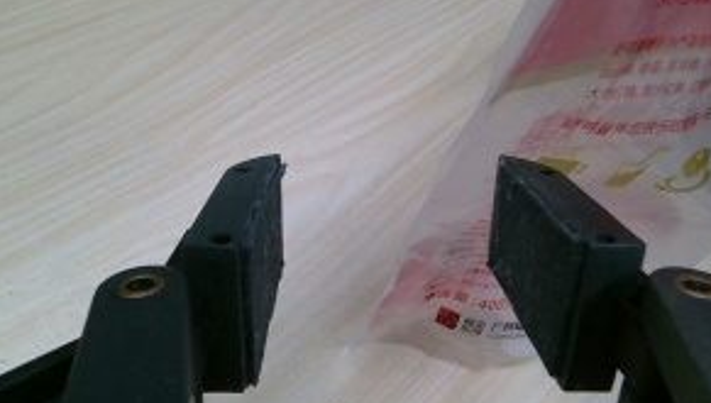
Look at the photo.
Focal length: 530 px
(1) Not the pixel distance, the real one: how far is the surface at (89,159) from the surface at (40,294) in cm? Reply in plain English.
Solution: approx 7 centimetres
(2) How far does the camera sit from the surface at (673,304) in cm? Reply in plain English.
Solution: It's about 7 centimetres away.
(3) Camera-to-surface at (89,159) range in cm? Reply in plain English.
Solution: 24 centimetres from the camera.
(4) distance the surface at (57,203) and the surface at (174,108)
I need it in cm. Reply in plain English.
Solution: The distance is about 7 centimetres.
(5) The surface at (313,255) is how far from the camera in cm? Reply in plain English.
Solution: Roughly 23 centimetres from the viewpoint.
